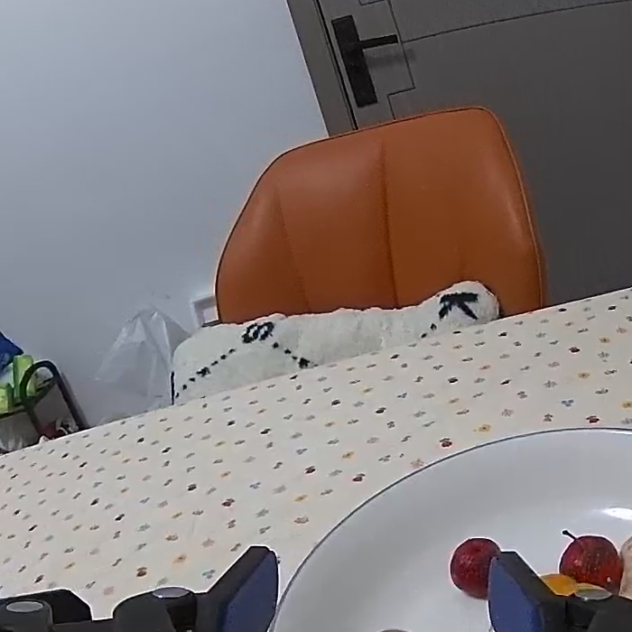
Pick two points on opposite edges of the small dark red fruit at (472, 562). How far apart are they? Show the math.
True size ≈ 2.4 cm
Edges: (464, 591), (480, 538)
Size in pixels = √((480 − 464)² + (591 − 538)²) = 55 px
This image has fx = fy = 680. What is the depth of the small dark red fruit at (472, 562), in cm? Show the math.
Depth = focal length × true size / size in pixels = 680 × 2.4 / 55 = 29.7 cm
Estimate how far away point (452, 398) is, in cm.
45.1
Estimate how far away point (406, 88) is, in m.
1.533
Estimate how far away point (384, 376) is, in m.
0.515
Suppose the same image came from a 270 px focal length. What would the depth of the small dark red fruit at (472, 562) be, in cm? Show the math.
Depth = focal length × true size / size in pixels = 270 × 2.4 / 55 = 11.8 cm
